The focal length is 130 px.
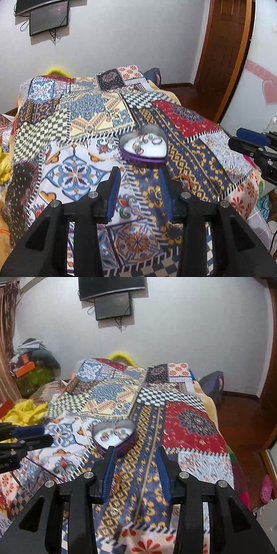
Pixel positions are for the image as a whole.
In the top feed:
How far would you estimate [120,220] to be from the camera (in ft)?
0.520

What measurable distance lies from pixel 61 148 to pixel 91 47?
4.285 feet

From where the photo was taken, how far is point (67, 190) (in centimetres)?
17.6

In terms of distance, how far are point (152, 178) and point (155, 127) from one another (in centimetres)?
11.5

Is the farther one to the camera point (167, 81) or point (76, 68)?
point (167, 81)

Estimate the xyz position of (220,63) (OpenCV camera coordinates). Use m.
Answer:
(1.168, -1.063, 1.367)

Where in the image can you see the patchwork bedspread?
[88, 118]

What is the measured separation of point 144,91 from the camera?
667mm

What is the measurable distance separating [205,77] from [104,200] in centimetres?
222.2

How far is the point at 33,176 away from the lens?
203 millimetres

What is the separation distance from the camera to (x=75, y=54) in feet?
3.394

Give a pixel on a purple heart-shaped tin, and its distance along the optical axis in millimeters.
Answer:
[152,161], 228 millimeters

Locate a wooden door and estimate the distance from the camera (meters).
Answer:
[225,52], 1.216 meters

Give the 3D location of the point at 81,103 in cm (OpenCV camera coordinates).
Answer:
(-17.3, -10.5, 36.0)

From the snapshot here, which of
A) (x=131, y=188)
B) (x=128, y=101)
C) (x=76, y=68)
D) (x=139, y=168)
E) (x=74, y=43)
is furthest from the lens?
(x=76, y=68)

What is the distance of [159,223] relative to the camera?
0.171 metres

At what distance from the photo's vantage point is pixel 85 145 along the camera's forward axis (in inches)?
10.94

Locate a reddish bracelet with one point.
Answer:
(183,178)

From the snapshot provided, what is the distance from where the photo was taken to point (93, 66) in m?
1.221

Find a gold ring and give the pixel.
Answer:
[158, 194]

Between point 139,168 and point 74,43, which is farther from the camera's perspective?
point 74,43

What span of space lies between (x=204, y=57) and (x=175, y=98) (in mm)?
1680
